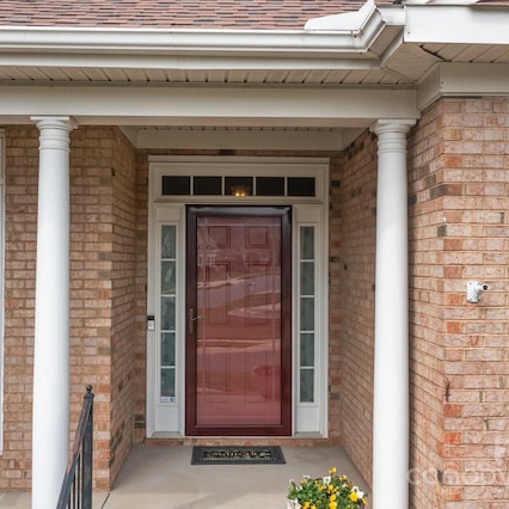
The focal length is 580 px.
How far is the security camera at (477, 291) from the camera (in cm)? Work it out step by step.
Edges: (466, 289), (489, 289)
Real size ≈ 11.1 cm
Size in the image = 489 - 466 = 23 px
Depth = focal length × real size / size in the image = 580 × 11.1 / 23 = 279.9 cm
